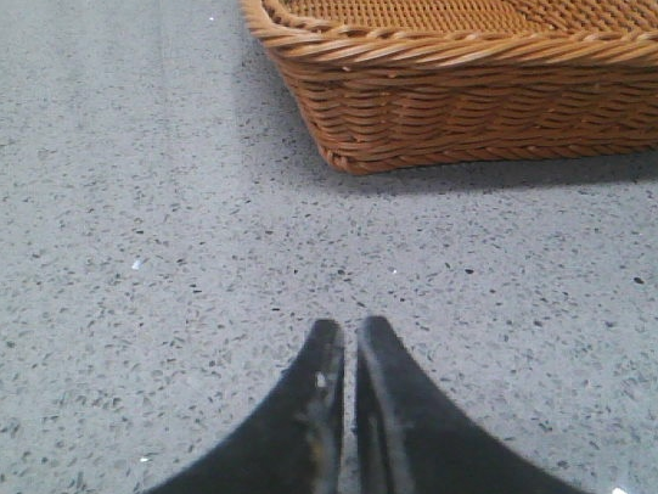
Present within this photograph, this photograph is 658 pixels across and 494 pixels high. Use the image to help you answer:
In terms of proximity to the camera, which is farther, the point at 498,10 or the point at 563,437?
the point at 498,10

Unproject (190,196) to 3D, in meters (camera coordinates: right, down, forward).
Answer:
(-0.055, -0.020, 0.241)

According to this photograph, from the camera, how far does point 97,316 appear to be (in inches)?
7.38

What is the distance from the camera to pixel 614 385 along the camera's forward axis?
0.566 feet

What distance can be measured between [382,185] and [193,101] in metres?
0.119

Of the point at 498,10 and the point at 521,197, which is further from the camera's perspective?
the point at 498,10

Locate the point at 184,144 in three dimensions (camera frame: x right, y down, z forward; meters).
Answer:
(-0.066, -0.047, 0.274)

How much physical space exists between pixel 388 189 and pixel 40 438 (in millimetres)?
153

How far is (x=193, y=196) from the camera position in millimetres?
241

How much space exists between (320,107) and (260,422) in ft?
0.552

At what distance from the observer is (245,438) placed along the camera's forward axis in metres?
0.072

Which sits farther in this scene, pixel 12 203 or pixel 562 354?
pixel 12 203

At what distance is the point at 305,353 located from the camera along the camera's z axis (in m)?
0.096

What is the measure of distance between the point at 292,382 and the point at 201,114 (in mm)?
234

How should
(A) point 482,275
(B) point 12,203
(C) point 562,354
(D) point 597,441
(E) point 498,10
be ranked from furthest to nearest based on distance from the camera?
(E) point 498,10
(B) point 12,203
(A) point 482,275
(C) point 562,354
(D) point 597,441

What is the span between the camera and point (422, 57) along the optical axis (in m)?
0.198

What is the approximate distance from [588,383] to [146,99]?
245 mm

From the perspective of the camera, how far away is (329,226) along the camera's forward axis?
0.228 metres

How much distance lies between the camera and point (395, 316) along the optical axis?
19.1 centimetres

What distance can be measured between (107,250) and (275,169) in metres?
0.079

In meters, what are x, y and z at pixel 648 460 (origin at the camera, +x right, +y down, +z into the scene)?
(0.081, 0.054, 0.154)

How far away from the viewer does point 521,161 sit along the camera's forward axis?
272mm

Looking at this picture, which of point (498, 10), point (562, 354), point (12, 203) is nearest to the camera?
point (562, 354)
